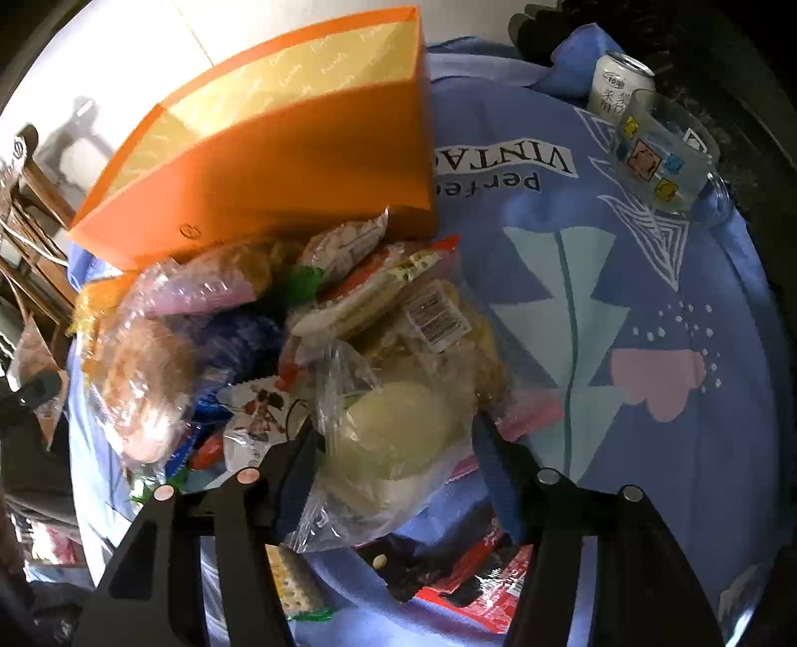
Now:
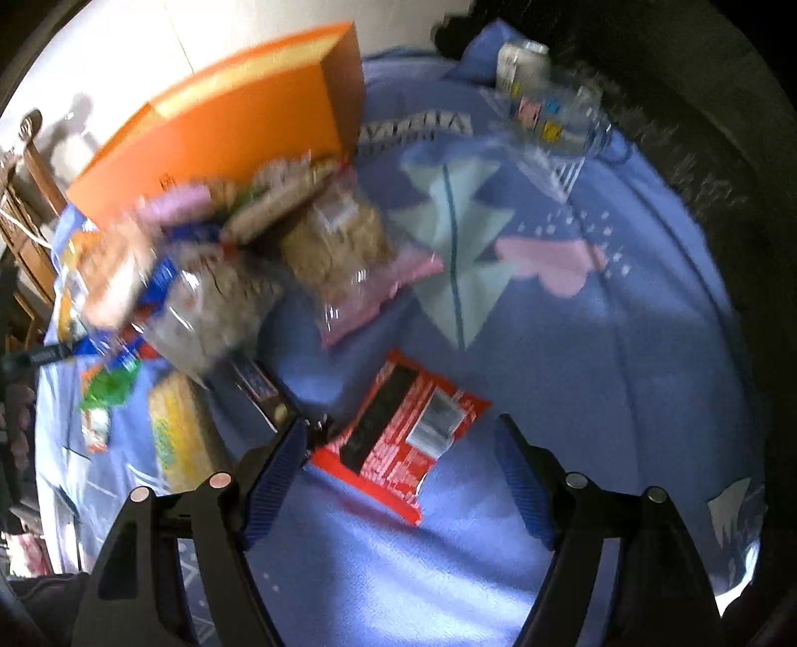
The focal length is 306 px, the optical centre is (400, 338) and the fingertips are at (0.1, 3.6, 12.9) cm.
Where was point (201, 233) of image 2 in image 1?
[247, 329]
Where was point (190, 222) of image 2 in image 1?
[228, 309]
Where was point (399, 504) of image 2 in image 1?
[490, 625]
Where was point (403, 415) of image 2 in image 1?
[508, 575]
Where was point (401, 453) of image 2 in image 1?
[501, 599]
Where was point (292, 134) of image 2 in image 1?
[360, 177]
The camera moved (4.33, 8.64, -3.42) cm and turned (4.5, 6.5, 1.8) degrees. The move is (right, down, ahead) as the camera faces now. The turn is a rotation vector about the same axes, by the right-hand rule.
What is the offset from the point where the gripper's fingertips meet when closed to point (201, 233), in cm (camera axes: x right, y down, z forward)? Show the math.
In image 1: (247, 329)
Lens distortion: too large to triangulate
Depth: about 17.9 cm
Right of the camera: about -14.5 cm
Down from the camera: about -7.7 cm
Offset = (right, down, depth) - fingertips = (-14.5, -7.7, 17.9) - (0.1, 3.6, 12.9) = (-14.6, -11.3, 5.0) cm
Between the fingers? no
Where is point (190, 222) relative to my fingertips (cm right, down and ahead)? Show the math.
In image 1: (228, 309)
Lens distortion: too large to triangulate
Depth: about 17.2 cm
Right of the camera: about -15.3 cm
Down from the camera: about -8.5 cm
Offset = (right, down, depth) - fingertips = (-15.3, -8.5, 17.2) - (0.1, 3.6, 12.9) = (-15.4, -12.1, 4.3) cm
Between the fingers? no
